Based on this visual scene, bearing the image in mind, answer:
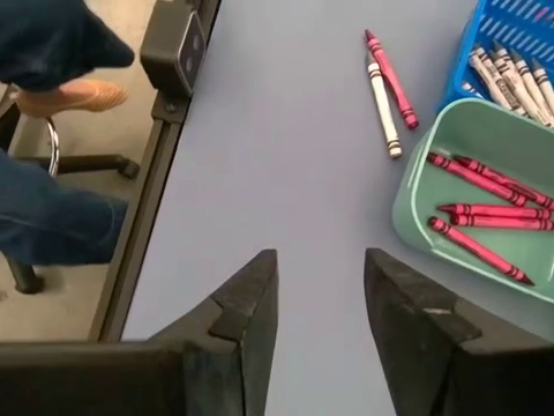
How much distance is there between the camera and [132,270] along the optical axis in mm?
264

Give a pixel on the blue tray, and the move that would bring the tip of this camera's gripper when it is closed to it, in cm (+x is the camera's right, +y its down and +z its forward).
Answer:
(546,60), offset (21.6, -14.4, 20.2)

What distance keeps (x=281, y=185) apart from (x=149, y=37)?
0.426 feet

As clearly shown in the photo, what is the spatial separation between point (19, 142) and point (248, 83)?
1.016m

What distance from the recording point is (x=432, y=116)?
301mm

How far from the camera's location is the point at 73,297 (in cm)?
100.4

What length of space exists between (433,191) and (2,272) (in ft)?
3.702

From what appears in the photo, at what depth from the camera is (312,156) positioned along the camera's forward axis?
0.288 meters

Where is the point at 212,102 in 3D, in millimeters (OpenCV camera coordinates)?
(-49, -81, 291)

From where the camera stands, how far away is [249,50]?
300mm

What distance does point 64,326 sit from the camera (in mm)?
989

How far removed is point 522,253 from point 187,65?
11.11 inches

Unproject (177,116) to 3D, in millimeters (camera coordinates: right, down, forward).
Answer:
(-74, -68, 283)

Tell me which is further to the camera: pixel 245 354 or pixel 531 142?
pixel 531 142

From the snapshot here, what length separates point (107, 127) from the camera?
1072 mm

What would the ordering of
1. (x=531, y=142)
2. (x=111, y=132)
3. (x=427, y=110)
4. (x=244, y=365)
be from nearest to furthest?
(x=244, y=365)
(x=531, y=142)
(x=427, y=110)
(x=111, y=132)

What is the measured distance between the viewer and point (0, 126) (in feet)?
3.171

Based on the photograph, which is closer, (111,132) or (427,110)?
(427,110)
